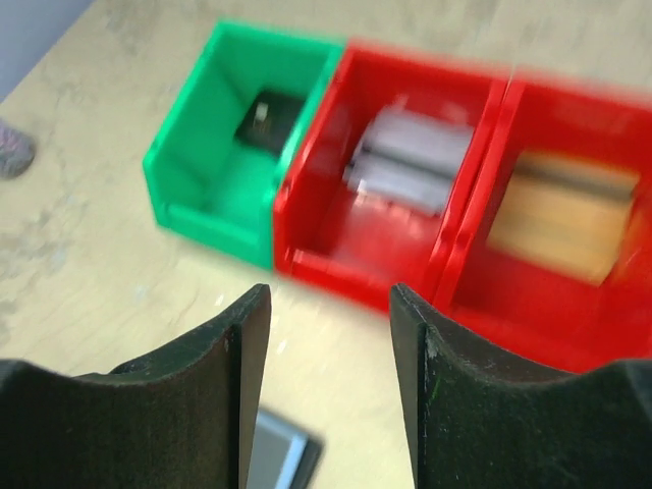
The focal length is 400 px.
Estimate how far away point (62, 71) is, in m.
0.477
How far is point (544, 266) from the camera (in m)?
0.291
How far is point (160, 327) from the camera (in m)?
0.355
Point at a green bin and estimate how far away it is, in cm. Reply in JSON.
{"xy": [214, 183], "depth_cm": 38.0}
